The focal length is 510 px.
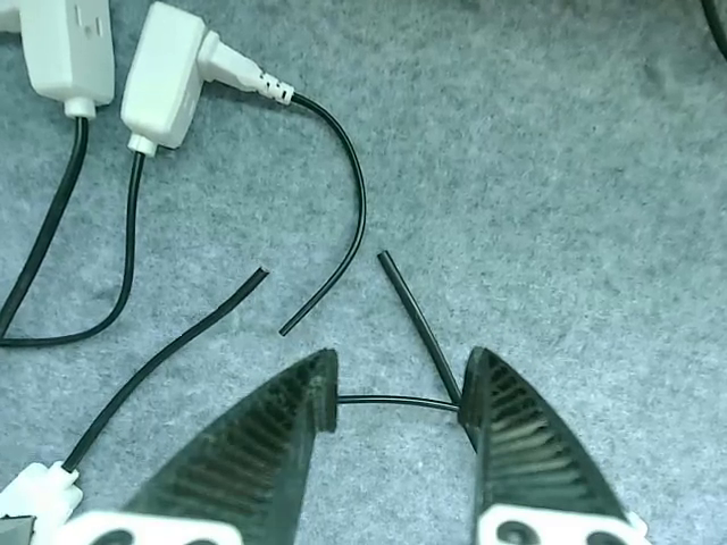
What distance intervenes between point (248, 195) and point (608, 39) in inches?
6.85

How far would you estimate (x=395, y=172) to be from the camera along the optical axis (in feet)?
0.753

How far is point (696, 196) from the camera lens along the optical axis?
0.768ft

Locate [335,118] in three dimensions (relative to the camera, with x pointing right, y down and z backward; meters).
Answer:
(-0.019, -0.068, -0.227)

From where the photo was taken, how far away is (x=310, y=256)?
231mm

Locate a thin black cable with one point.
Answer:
(392,400)

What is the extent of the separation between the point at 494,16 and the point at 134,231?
0.592 ft

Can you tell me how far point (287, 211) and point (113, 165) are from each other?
0.079 m

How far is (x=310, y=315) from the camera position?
0.764 ft

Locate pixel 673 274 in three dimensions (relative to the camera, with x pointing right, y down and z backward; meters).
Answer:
(0.136, 0.001, -0.237)

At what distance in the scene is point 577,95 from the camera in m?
0.229

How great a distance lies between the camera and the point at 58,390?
0.229 m

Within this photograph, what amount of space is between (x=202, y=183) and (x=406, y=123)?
0.094 metres

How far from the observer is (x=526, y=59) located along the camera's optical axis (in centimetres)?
22.7

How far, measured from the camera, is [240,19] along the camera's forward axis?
22.2 centimetres
